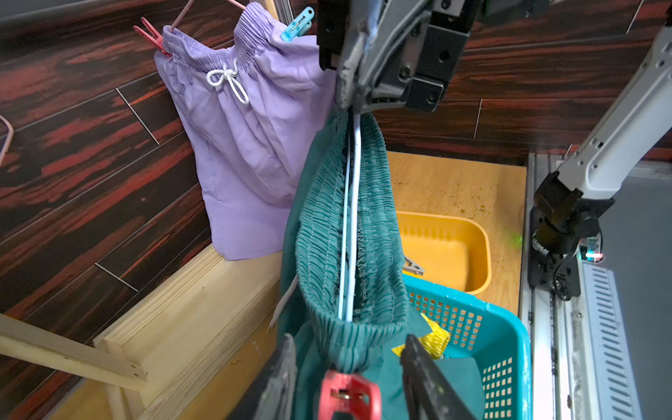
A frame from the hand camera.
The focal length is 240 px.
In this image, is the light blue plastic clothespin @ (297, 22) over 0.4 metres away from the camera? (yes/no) No.
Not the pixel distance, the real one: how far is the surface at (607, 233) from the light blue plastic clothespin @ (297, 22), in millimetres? 651 millimetres.
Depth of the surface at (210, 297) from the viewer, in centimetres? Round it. 52 centimetres.
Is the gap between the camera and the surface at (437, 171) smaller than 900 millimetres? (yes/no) Yes.
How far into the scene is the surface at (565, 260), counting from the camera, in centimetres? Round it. 41 centimetres.
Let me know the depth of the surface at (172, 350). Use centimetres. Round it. 46 centimetres.
